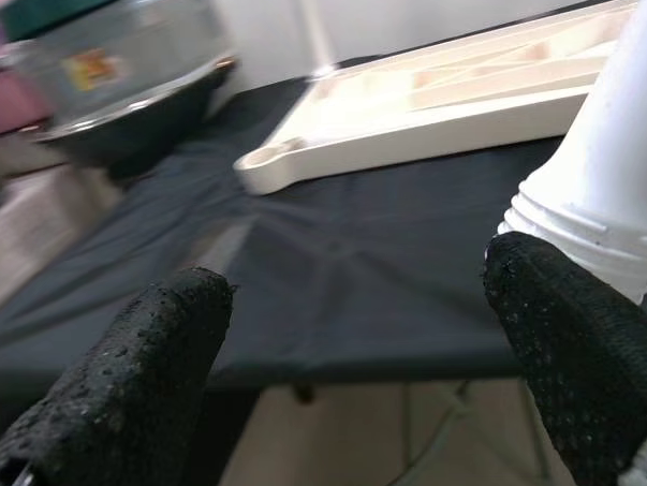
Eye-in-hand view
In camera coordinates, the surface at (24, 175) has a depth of 35.1 inches.
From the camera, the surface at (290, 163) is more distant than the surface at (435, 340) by 8.9 inches.
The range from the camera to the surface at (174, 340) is 2.9 inches.
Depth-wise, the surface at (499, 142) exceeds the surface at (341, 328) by 5.8 inches.
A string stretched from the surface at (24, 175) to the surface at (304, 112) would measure 25.5 inches.
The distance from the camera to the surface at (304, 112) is 23.4 inches.
